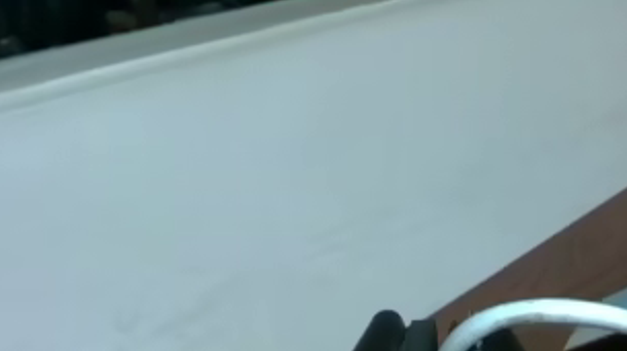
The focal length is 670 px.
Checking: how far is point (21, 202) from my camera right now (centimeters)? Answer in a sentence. In this image, the depth of point (21, 202) is roughly 51.5 cm.
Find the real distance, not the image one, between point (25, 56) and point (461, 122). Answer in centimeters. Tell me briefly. Straight-line distance, point (25, 56) to point (461, 122): 42.6 cm.
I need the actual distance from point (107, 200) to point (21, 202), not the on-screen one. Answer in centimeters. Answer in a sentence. Measured in 3D, the distance from point (107, 200) to point (21, 202) is 5.8 cm.
